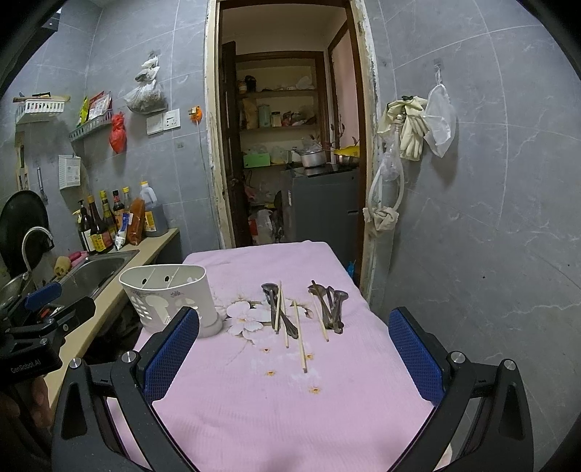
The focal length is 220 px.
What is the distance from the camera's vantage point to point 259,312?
435 millimetres

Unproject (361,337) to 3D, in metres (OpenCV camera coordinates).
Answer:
(0.121, 0.161, 0.352)

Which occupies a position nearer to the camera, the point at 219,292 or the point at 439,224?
the point at 219,292

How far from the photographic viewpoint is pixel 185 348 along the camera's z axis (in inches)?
3.46

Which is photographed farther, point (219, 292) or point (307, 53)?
point (307, 53)

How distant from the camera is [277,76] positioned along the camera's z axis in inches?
70.21

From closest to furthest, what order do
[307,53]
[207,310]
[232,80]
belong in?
[207,310] < [232,80] < [307,53]

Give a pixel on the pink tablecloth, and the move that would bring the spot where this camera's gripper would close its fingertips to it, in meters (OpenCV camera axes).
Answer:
[291,399], offset (-0.003, 0.177, 0.126)

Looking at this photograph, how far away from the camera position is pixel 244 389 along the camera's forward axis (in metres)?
0.272

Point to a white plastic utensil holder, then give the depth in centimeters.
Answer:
(171,300), 32.9 centimeters

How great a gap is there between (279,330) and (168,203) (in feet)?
2.750

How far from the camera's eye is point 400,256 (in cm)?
100.9

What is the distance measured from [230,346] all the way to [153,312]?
0.157 metres

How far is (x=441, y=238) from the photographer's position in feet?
2.255

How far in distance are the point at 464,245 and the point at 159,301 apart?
829mm

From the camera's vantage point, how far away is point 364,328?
0.373 m

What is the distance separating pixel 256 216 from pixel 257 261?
137.0cm

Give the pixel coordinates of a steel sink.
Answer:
(96, 276)

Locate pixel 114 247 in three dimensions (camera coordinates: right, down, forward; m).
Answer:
(-0.815, 0.011, 0.789)

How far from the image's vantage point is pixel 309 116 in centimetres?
196.7
